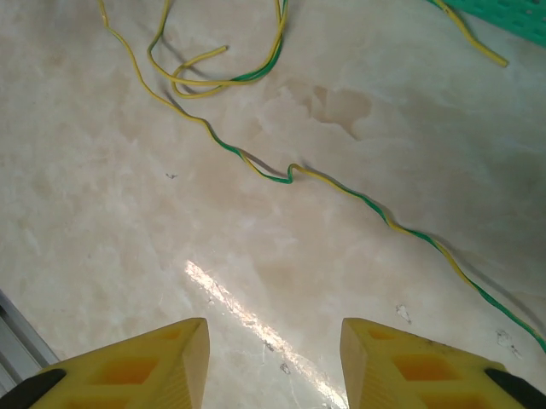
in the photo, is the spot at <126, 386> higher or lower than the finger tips lower
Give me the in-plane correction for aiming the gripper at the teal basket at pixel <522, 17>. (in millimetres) 135 millimetres to the right, then 87 millimetres up
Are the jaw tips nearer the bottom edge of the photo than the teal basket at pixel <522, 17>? yes
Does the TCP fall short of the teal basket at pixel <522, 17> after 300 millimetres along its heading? no
